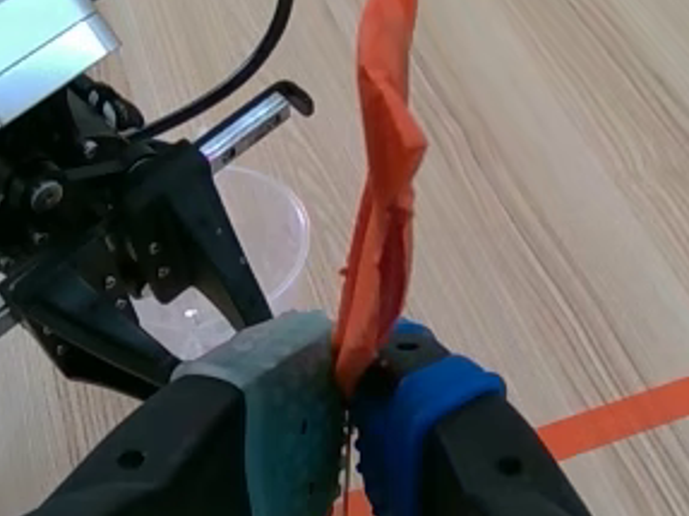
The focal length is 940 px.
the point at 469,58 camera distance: 0.604m
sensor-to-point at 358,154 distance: 0.556m
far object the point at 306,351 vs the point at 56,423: the point at 56,423
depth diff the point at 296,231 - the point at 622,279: -0.073m
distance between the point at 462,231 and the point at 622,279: 0.091m
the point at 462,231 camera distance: 0.517m
